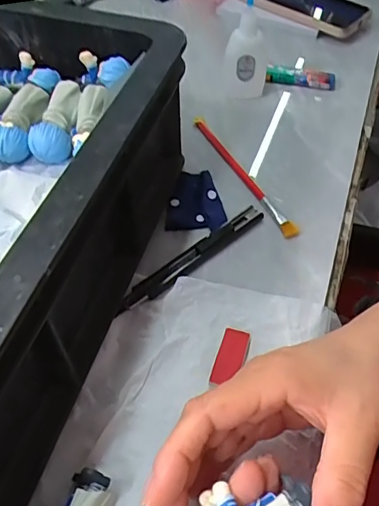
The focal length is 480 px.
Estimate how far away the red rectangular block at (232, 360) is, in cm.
30.8
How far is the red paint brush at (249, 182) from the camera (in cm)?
41.4
